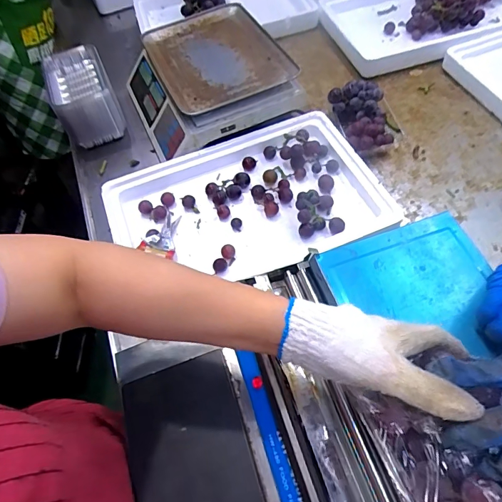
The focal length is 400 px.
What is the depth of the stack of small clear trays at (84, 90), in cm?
86.6
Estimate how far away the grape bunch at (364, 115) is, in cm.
78.5
